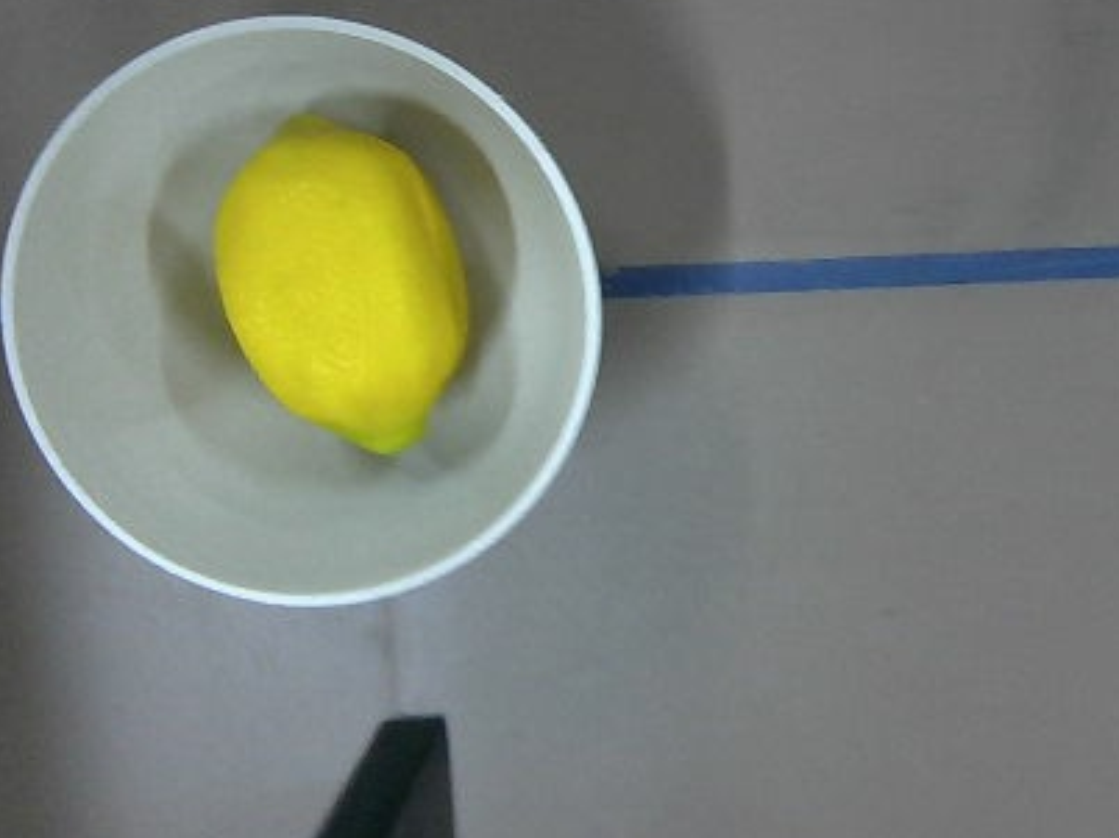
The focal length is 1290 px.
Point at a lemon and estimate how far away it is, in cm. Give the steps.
Location: (340, 285)
Endpoints: (217, 215), (466, 340)
Size in pixels = √((466 − 217)² + (340 − 215)²) = 279 px
True size ≈ 7.3 cm
Depth = focal length × true size ÷ size in pixels = 1290 × 7.3 ÷ 279 = 33.8 cm
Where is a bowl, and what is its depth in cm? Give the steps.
Location: (151, 416)
Endpoints: (1, 311), (599, 311)
Size in pixels = 599 − 1 = 598 px
True size ≈ 15.0 cm
Depth = focal length × true size ÷ size in pixels = 1290 × 15.0 ÷ 598 = 32.4 cm
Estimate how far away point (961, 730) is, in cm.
41.6
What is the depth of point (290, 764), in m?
0.418
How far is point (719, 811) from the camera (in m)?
0.420
